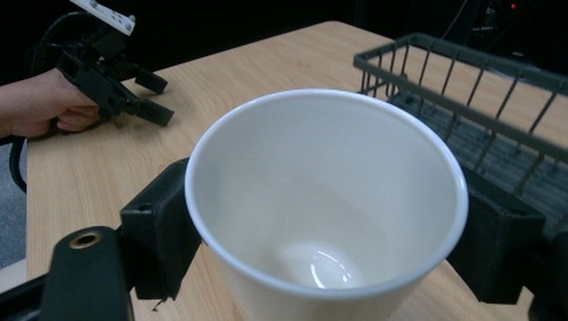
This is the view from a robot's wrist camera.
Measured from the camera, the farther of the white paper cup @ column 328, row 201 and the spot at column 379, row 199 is the white paper cup @ column 328, row 201.
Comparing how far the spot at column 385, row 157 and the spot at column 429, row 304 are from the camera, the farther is the spot at column 429, row 304.
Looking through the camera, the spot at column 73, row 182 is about 30 centimeters away.
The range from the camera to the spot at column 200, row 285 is 21 centimeters.
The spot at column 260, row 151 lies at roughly 10 centimeters from the camera.
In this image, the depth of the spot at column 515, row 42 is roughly 171 centimeters.
